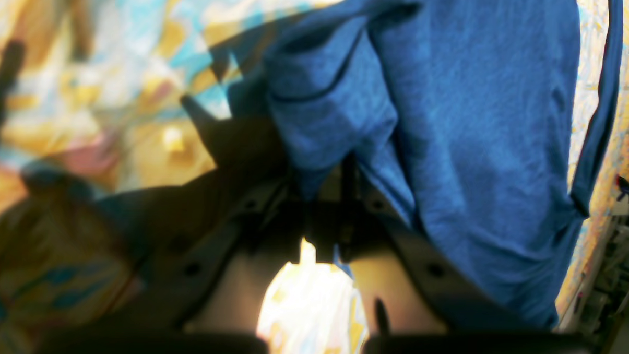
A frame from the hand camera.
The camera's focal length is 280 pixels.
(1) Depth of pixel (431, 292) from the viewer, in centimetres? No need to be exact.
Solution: Approx. 6 cm
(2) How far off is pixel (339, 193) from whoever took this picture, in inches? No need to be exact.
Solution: Approx. 4 in
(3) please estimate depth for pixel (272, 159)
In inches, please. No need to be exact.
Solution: Approx. 5 in
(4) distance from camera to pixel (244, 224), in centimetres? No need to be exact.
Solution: Approx. 8 cm
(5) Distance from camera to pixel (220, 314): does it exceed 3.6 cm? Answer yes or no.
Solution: Yes
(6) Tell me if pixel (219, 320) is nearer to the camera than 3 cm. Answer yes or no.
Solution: No
